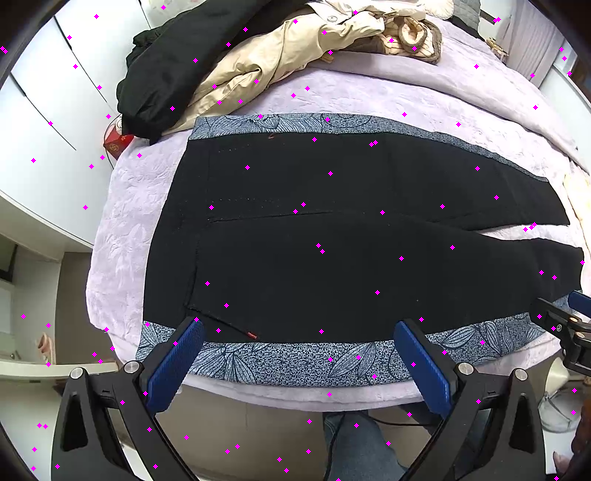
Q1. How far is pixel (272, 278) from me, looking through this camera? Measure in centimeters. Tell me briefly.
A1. 22.2 cm, roughly.

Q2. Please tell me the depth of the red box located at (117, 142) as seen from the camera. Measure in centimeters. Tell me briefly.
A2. Depth: 81.6 cm.

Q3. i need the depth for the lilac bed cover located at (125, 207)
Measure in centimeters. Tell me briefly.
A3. 27.8 cm.

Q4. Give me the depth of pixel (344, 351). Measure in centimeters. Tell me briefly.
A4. About 19.3 cm.

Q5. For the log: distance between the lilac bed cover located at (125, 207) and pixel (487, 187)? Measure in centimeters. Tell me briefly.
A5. It's about 56.1 cm.

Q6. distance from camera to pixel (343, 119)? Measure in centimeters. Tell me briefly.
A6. About 29.2 cm from the camera.

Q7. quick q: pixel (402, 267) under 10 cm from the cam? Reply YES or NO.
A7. NO.

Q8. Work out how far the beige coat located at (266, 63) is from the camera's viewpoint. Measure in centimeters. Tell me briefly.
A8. It's roughly 26.7 cm from the lens.

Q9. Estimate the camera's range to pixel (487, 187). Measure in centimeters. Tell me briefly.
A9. It's roughly 25.0 cm from the lens.

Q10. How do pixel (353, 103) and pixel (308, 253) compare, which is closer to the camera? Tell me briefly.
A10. Pixel (308, 253) is closer to the camera.

